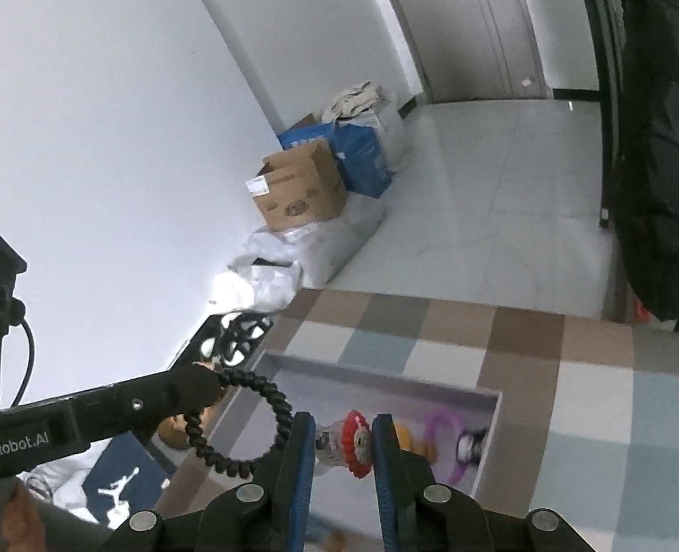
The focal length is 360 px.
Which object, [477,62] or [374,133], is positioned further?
[477,62]

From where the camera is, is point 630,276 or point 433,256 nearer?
point 630,276

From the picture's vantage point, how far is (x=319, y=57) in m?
1.50

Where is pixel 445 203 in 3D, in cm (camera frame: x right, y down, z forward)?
(38.3, -27.3, 125.4)

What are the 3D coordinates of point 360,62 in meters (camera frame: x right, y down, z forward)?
(0.110, -1.230, 1.770)

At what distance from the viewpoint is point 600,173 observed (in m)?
1.08

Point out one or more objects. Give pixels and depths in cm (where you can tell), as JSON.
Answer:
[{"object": "bracelet", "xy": [243, 422]}, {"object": "box", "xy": [382, 381], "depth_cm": 22.3}, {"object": "purple ring", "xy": [442, 439]}, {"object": "small red-and-white charm", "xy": [350, 442], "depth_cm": 10.4}]

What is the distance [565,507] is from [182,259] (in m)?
1.12

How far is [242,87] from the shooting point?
3.807 feet

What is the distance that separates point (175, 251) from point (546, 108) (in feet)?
6.79

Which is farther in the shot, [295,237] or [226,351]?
[295,237]

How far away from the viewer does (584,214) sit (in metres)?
0.95

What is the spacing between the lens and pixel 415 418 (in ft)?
0.75

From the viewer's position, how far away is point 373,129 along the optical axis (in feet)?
4.50

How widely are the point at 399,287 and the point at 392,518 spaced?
0.95 m

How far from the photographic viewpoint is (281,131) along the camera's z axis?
137.6cm

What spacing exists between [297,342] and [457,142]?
1609 mm

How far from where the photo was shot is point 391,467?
8.4 centimetres
